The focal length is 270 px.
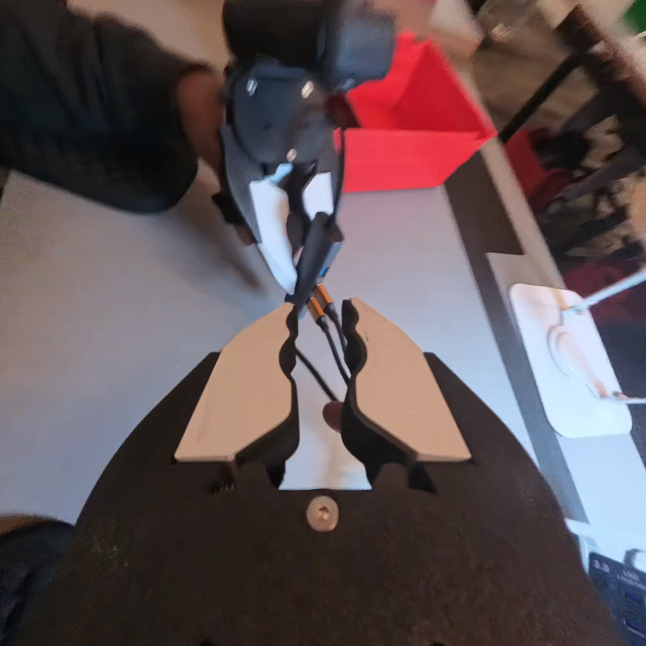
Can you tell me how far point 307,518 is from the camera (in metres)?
0.049

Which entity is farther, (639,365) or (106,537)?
(639,365)

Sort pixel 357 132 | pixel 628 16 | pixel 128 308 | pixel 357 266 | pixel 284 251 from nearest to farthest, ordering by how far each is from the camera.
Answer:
1. pixel 284 251
2. pixel 128 308
3. pixel 357 132
4. pixel 357 266
5. pixel 628 16

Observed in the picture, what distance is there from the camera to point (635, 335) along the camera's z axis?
1.664 meters

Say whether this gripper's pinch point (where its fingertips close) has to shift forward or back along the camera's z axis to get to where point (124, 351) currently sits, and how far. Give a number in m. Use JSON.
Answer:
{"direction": "forward", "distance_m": 0.102}

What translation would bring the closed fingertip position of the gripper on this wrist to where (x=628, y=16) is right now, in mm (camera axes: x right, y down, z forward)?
(1619, -1617, 1293)

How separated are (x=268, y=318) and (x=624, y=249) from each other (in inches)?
83.12

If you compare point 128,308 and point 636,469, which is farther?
point 636,469

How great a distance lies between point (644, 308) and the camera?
4.468 feet

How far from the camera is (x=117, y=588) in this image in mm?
41

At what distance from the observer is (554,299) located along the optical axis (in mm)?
444

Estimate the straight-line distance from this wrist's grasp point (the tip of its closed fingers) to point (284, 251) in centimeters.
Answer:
8.9

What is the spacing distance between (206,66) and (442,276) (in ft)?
1.150

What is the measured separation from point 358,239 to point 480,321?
0.209 meters

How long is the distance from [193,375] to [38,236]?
304mm

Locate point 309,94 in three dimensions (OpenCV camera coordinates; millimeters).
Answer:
(-9, -155, 184)

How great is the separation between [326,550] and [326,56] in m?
0.162

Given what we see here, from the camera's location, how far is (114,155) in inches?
11.41

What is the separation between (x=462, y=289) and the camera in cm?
39.8

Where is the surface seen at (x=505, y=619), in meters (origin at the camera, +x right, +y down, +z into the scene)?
(0.026, 0.042, 0.038)

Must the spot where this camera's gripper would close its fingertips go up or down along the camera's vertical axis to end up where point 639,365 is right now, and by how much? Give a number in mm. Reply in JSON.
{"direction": "down", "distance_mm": 259}

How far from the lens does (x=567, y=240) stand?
1687 mm

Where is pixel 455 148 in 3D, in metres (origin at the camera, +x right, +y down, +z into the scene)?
(0.182, -0.240, 0.374)

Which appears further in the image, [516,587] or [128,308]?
[128,308]

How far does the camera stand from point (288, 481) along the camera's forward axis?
248 mm

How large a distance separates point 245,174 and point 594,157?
10.914 feet

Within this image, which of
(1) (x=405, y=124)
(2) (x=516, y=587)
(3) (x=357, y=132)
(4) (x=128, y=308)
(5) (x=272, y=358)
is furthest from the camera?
(1) (x=405, y=124)
